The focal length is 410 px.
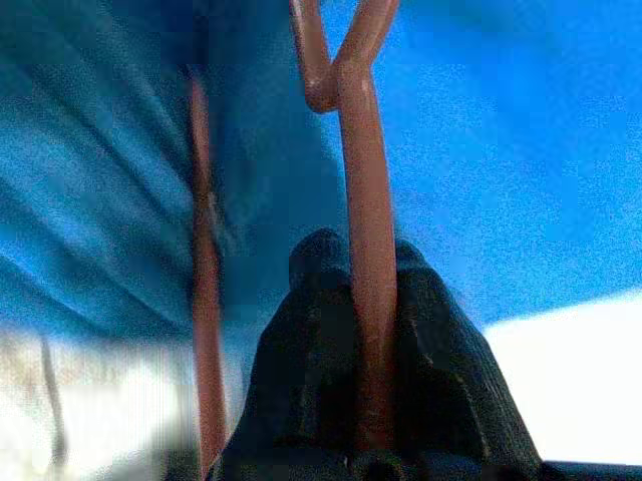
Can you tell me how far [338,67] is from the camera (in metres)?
0.073

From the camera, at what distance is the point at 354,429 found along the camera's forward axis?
62mm

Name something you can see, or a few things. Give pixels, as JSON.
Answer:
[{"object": "thin salmon-coloured hanger", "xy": [367, 199]}]

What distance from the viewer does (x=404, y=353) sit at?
0.205ft

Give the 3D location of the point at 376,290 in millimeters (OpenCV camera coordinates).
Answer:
(9, 9, 67)

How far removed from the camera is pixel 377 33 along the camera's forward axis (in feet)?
0.237

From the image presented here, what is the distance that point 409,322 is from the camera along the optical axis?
0.205ft

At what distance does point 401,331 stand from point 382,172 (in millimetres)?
27

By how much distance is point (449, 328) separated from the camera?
2.46 inches

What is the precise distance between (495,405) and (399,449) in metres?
0.018

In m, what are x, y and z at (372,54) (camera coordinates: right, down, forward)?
(0.009, -0.034, 0.074)

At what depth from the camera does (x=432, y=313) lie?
2.53 inches

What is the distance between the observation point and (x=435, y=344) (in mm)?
59

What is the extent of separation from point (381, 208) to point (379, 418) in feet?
0.111
